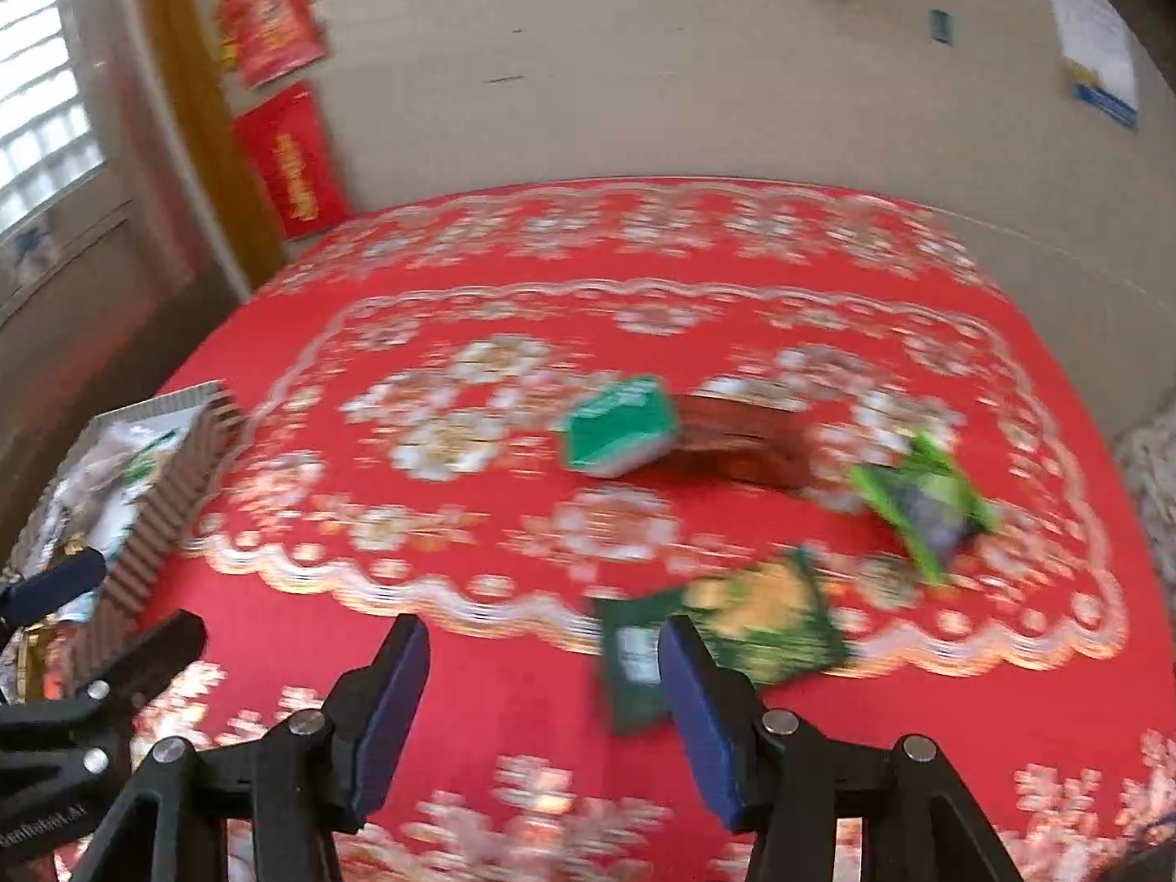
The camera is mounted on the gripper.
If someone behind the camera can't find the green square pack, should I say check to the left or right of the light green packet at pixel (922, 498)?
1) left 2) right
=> 1
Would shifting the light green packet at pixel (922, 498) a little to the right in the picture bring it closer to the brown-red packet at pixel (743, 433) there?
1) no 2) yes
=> 1
